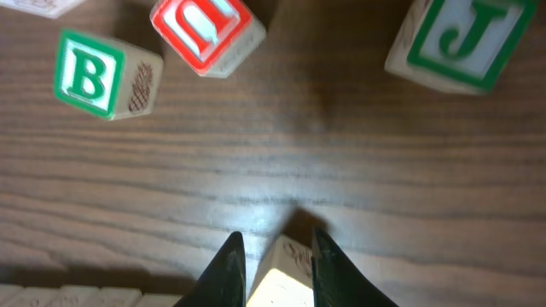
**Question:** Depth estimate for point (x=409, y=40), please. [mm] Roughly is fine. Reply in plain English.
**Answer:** Looking through the camera, point (x=409, y=40) is about 96 millimetres away.

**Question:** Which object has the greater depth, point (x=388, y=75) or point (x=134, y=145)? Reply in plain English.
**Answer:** Depth comparison of point (x=388, y=75) and point (x=134, y=145): the farther is point (x=134, y=145).

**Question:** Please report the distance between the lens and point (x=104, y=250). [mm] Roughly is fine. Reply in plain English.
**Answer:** Along the camera's viewing axis, point (x=104, y=250) is 174 millimetres out.

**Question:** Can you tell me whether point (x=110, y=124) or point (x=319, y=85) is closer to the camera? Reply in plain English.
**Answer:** Measured from the camera, the closer of point (x=110, y=124) and point (x=319, y=85) is point (x=319, y=85).

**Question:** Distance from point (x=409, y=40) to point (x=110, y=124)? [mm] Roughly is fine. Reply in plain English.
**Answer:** Measured in 3D, the distance from point (x=110, y=124) to point (x=409, y=40) is 151 millimetres.

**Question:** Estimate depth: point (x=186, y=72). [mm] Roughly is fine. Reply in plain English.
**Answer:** From where the picture was taken, point (x=186, y=72) is about 139 millimetres away.

